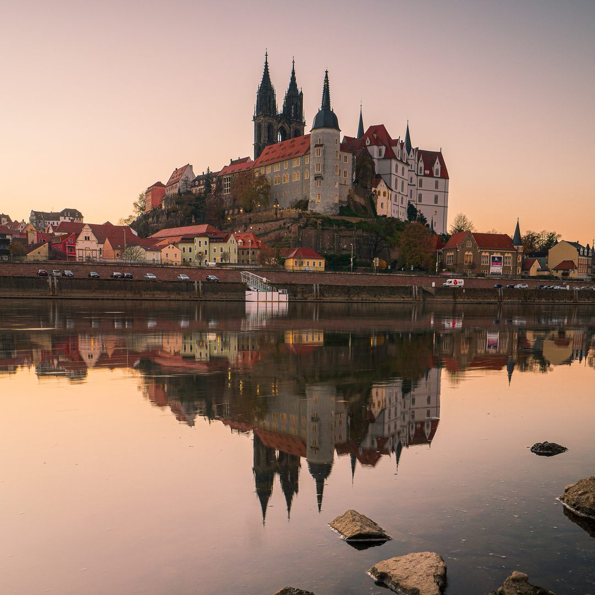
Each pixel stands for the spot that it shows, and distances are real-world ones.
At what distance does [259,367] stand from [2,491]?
9407 mm

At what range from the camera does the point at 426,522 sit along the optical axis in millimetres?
5848

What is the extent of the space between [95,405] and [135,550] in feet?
20.2

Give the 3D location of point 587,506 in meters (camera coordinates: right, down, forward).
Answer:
(3.59, 2.58, 6.11)

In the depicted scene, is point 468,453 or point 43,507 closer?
point 43,507

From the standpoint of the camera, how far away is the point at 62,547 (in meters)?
5.18

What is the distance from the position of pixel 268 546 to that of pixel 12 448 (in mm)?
5058

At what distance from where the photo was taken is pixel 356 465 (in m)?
7.61

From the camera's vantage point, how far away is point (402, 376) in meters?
14.6

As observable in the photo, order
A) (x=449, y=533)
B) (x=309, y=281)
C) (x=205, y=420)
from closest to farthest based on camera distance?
(x=449, y=533) → (x=205, y=420) → (x=309, y=281)

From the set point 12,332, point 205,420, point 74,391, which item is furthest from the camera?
point 12,332

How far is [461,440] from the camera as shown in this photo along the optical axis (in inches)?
354

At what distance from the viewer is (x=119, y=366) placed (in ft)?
49.8

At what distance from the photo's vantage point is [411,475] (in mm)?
7258

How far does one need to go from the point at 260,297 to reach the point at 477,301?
121 ft

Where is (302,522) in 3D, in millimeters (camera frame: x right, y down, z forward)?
(56, 2668, 5871)

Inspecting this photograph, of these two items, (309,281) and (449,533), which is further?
(309,281)

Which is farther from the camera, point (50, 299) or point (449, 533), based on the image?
point (50, 299)

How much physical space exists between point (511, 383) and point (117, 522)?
12.0 metres

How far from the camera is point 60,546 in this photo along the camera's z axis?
17.1 ft

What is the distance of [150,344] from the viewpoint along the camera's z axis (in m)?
19.9

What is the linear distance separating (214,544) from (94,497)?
6.53 feet

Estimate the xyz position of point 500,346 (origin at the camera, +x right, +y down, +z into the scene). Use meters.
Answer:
(9.53, 2.29, 23.20)
